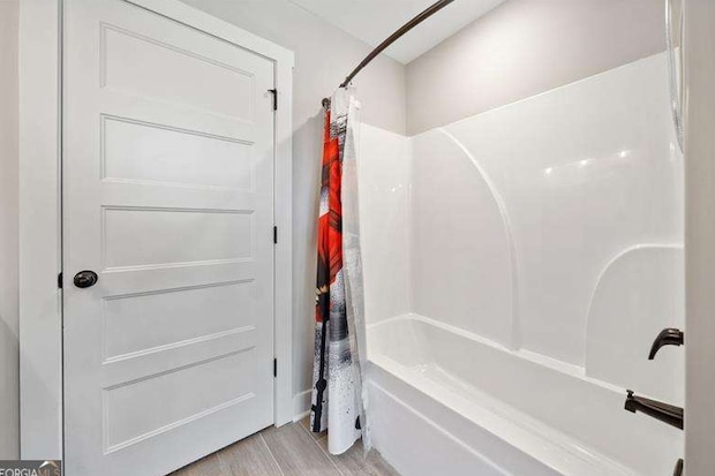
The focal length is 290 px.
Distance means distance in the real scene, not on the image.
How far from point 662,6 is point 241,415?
2756 mm

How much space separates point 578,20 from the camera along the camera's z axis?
1455mm

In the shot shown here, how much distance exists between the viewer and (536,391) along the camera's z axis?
1.51 m

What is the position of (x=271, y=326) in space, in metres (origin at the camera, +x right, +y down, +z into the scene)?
(-0.50, 0.51, 1.68)

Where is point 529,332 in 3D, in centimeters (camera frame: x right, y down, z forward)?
(96, 53, 160)

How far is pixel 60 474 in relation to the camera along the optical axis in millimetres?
1135

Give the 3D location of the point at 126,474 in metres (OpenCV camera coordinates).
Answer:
(-1.02, 1.04, 1.28)

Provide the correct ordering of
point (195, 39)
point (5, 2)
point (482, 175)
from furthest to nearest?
point (482, 175) → point (195, 39) → point (5, 2)

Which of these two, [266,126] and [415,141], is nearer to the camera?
[266,126]

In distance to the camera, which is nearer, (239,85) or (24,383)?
(24,383)

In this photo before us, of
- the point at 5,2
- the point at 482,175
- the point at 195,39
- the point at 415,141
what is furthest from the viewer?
the point at 415,141

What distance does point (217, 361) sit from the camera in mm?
1513

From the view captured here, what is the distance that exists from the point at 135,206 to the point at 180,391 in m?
0.90

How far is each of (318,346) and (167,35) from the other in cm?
170

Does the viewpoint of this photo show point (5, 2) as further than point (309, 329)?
No

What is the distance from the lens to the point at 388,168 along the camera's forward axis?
2.16 m

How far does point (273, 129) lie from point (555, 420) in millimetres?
2121

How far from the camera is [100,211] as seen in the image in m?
1.21

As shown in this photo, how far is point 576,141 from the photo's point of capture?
1.43 meters

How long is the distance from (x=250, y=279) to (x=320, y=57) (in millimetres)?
1465

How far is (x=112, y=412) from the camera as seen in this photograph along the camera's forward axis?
1249 mm

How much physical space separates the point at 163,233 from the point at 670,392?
7.45 feet

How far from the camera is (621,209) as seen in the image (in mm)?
1300
